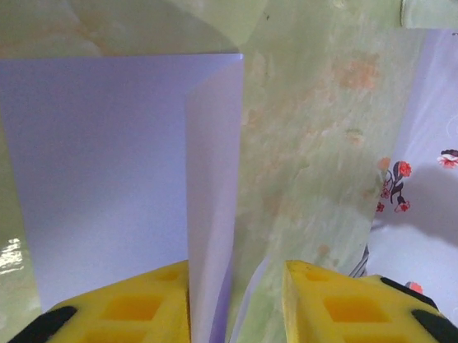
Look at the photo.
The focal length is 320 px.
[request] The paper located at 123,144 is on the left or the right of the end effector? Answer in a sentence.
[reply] With respect to the fingers, the paper located at 123,144 is located on the left.
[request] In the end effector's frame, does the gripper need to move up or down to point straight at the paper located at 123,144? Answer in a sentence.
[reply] For pointing at the paper located at 123,144, the required vertical shift in the end effector's frame is up.
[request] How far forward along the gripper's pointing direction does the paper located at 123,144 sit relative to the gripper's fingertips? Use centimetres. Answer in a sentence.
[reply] To be level with the paper located at 123,144, the gripper must still advance 2.9 cm.
